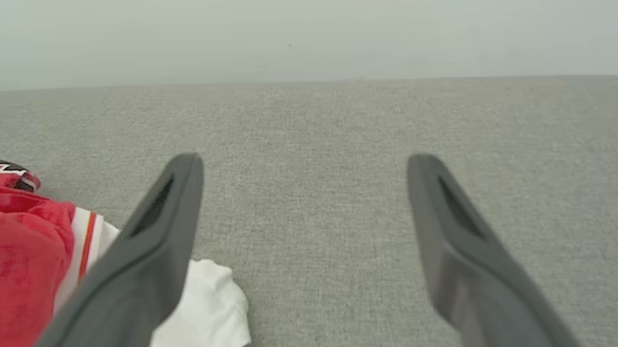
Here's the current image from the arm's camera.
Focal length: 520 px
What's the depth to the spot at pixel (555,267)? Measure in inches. Approx. 11.3 in
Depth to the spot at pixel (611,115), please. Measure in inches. Approx. 16.1 in
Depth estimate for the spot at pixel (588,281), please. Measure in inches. Approx. 11.0 in
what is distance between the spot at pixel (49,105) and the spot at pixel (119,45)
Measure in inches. Approx. 8.2 in
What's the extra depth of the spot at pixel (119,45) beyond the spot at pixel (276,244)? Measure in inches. Approx. 14.1 in
